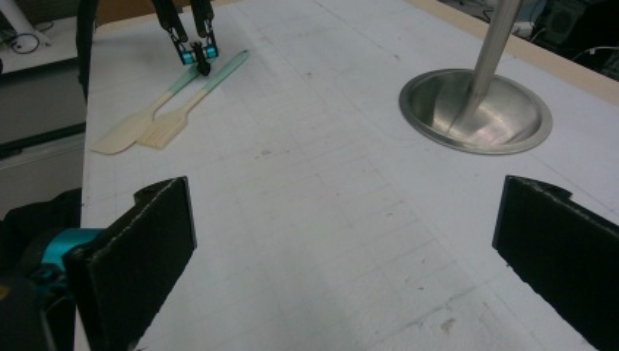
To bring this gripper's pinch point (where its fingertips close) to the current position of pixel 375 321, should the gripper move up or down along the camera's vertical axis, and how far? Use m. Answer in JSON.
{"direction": "down", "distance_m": 0.082}

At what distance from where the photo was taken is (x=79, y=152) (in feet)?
4.152

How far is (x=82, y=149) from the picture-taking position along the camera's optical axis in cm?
127.8

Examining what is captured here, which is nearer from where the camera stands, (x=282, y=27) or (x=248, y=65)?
(x=248, y=65)

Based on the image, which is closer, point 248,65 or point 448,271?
point 448,271

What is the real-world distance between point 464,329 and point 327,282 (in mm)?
85

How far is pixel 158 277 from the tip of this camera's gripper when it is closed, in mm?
61

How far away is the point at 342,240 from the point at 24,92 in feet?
6.871

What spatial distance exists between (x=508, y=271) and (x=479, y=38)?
1.167 feet

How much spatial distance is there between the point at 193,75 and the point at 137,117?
0.095 m

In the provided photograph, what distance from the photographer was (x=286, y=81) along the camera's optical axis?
0.387 m

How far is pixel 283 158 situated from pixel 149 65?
0.279 m

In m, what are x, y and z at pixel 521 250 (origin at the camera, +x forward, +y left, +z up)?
(0.081, -0.055, -0.020)

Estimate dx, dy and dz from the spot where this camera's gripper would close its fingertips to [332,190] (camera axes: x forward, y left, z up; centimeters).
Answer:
(15.2, -1.0, -0.7)

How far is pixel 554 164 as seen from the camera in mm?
270

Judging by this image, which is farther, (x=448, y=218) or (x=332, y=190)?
(x=332, y=190)

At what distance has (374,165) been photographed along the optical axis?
280 millimetres

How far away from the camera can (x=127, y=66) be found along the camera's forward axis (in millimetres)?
437

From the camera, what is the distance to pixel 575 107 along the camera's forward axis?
1.057ft

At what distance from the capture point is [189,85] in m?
0.391

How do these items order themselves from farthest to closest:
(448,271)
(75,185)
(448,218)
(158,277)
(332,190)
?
1. (75,185)
2. (332,190)
3. (448,218)
4. (448,271)
5. (158,277)

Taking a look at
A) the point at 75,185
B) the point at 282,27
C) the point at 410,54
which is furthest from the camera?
the point at 75,185

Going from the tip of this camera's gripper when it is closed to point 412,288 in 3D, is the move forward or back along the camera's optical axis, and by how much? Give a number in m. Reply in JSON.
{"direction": "forward", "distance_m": 0.092}

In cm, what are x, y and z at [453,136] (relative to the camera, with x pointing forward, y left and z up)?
(29.5, -13.4, 3.5)

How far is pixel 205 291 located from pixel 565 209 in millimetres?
202

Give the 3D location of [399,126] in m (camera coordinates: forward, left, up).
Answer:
(0.316, -0.090, 0.048)

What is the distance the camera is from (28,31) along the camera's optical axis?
1.807 meters
